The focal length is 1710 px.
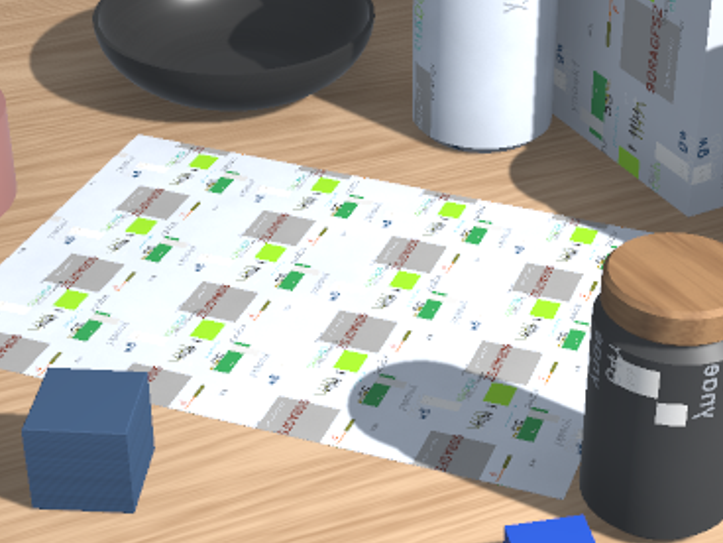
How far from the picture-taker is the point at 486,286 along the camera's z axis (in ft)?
2.642

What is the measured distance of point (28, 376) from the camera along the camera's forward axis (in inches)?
29.54

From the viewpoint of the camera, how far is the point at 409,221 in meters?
0.855

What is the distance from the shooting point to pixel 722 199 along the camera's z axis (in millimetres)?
861

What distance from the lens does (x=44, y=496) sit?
26.51 inches
